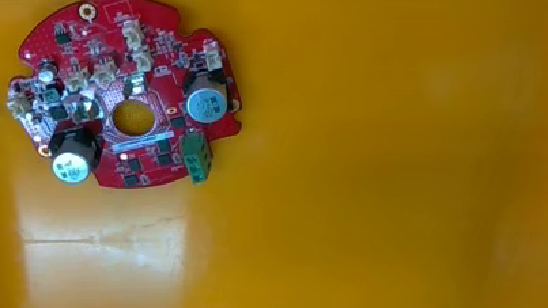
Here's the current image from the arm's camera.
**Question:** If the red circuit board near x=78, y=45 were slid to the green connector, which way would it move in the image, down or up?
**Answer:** down

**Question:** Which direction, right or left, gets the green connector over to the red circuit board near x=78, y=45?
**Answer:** left

